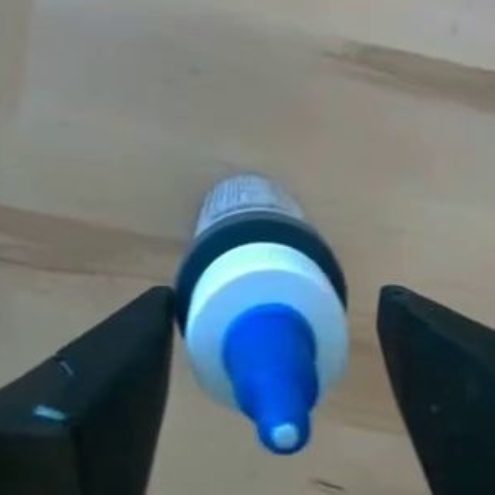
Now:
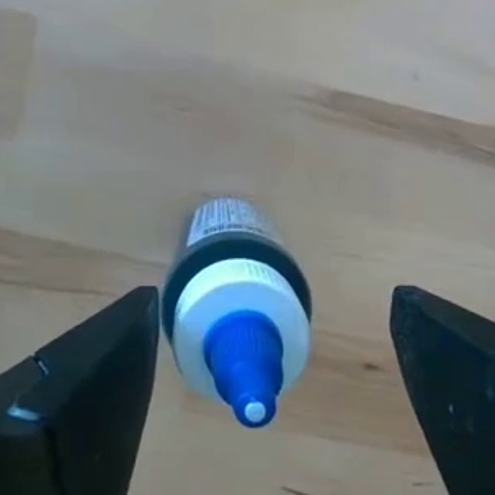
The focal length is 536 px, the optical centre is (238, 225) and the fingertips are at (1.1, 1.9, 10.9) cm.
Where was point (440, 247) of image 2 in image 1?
[484, 219]
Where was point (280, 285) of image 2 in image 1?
[308, 270]
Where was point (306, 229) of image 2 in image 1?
[334, 202]
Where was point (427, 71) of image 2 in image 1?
[470, 20]
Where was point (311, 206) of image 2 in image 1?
[340, 177]
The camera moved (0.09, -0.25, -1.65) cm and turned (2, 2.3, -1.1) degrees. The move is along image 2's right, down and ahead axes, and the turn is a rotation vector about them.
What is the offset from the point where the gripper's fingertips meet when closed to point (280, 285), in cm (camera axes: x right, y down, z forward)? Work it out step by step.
Same point in image 1: (308, 270)
Lens distortion: too large to triangulate
Depth ≈ 9.7 cm
Right of the camera = (x - centre x) × depth / focal length = (280 - 238) × 9.7 / 536 = 0.8 cm
Down from the camera = (y - centre y) × depth / focal length = (285 - 225) × 9.7 / 536 = 1.1 cm
Offset = (right, down, depth) - fingertips = (0.8, 1.1, 9.7) - (1.1, 1.9, 10.9) = (-0.3, -0.8, -1.2) cm
If I closed now, would that point be between the fingertips? maybe
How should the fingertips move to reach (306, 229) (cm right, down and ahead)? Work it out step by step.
Same point in image 1: (334, 202)
Lens distortion: small
Without the rotation = (334, 202) rotated by (-2, -2.3, 1.1) degrees = (312, 222)
Parallax in y = 222 - 229 = -7 px, too small to triangulate
Depth ≈ 19.8 cm
Right of the camera = (x - centre x) × depth / focal length = (306 - 238) × 19.8 / 536 = 2.5 cm
Down from the camera = (y - centre y) × depth / focal length = (229 - 225) × 19.8 / 536 = 0.1 cm
Offset = (right, down, depth) - fingertips = (2.5, 0.1, 19.8) - (1.1, 1.9, 10.9) = (1.4, -1.8, 8.9) cm
If I closed now, would that point be between the fingertips? no
